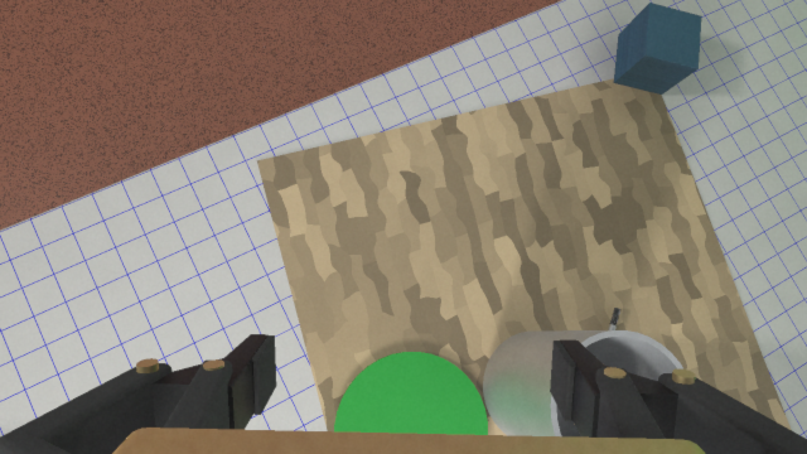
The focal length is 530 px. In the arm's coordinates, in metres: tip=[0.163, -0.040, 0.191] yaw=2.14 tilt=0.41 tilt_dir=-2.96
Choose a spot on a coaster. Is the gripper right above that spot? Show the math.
Coaster: at (411, 399)
Going straight down, the gripper lands at: (361, 345)
Offset right in the image ≈ 0.034 m
Offset up in the image ≈ -0.034 m
Image right, in the arm's axes = (cos(yaw), sin(yaw)) = (cos(2.14), sin(2.14)) = (-0.539, 0.842)
Image up, in the arm's axes = (-sin(yaw), cos(yaw)) = (-0.842, -0.539)
Move = offset right × image right + offset up × image up = 0.034 × (-0.539, 0.842) + (-0.034) × (-0.842, -0.539) = (0.010, 0.047) m
Target = tip + move = (0.163, -0.040) + (0.010, 0.047) = (0.173, 0.007) m
Distance to move = √(0.010² + 0.047²) = 0.048 m
Lined up (within 0.02 m)? 0.048 ≥ 0.02, so no
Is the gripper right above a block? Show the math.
Block: at (658, 49)
Going straight down, the gripper lands at: (361, 345)
Offset right in the image ≈ 0.204 m
Offset up in the image ≈ 0.210 m
Image right, in the arm's axes = (cos(yaw), sin(yaw)) = (cos(2.14), sin(2.14)) = (-0.539, 0.842)
Image up, in the arm's axes = (-sin(yaw), cos(yaw)) = (-0.842, -0.539)
Move = offset right × image right + offset up × image up = 0.204 × (-0.539, 0.842) + 0.210 × (-0.842, -0.539) = (-0.287, 0.059) m
Target = tip + move = (0.163, -0.040) + (-0.287, 0.059) = (-0.124, 0.019) m
Distance to move = √((-0.287)² + 0.059²) = 0.293 m
Lined up (within 0.02 m)? 0.293 ≥ 0.02, so no
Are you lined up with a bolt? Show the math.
Bolt: at (614, 319)
Going straight down, the gripper lands at: (361, 345)
Offset right in the image ≈ 0.178 m
Offset up in the image ≈ 0.019 m
Image right, in the arm's axes = (cos(yaw), sin(yaw)) = (cos(2.14), sin(2.14)) = (-0.539, 0.842)
Image up, in the arm's axes = (-sin(yaw), cos(yaw)) = (-0.842, -0.539)
Move = offset right × image right + offset up × image up = 0.178 × (-0.539, 0.842) + 0.019 × (-0.842, -0.539) = (-0.112, 0.140) m
Target = tip + move = (0.163, -0.040) + (-0.112, 0.140) = (0.051, 0.100) m
Distance to move = √((-0.112)² + 0.140²) = 0.179 m
Lined up (within 0.02 m)? 0.179 ≥ 0.02, so no
